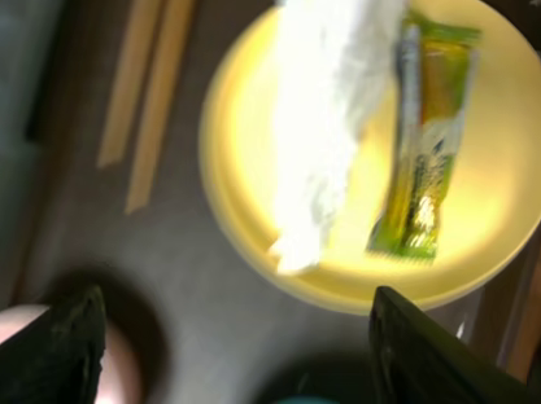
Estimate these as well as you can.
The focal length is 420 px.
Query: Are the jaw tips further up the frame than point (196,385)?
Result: yes
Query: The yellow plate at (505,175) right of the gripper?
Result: yes
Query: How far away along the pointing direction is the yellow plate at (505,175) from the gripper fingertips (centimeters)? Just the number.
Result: 12.8
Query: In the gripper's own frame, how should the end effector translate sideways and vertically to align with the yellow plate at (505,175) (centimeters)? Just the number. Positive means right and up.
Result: 14.3, -2.3
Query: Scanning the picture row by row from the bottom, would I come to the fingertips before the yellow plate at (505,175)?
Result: yes
